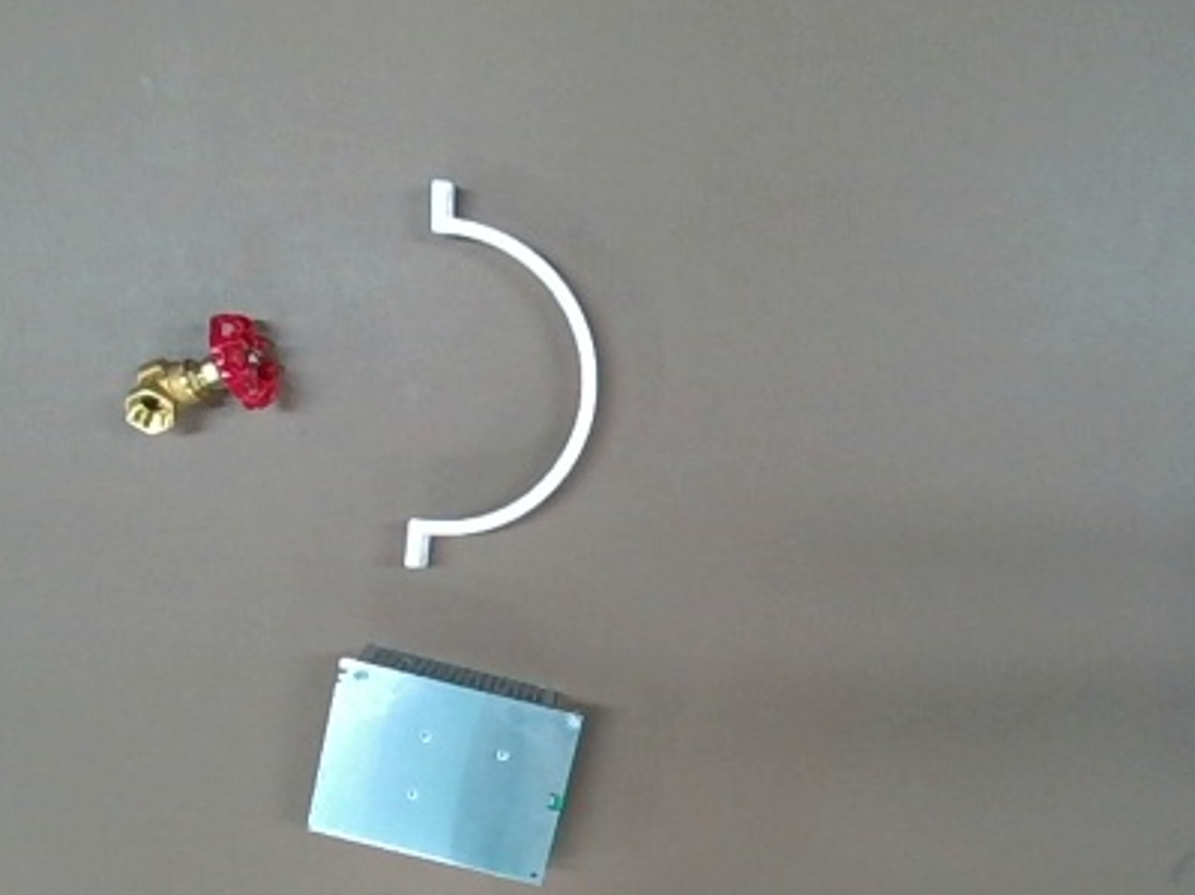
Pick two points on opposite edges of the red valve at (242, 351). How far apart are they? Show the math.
Actual size ≈ 4.9 cm
Endpoints: (226, 315), (266, 405)
Apparent size = √((266 - 226)² + (405 - 315)²) = 98 px
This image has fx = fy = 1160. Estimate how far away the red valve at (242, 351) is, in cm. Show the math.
Depth = focal length · actual size / apparent size = 1160 · 4.9 / 98 = 58.0 cm
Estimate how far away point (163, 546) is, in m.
0.638
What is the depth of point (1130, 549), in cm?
61.4
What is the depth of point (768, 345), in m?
0.605
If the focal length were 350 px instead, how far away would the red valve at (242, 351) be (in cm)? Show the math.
Depth = focal length · actual size / apparent size = 350 · 4.9 / 98 = 17.5 cm
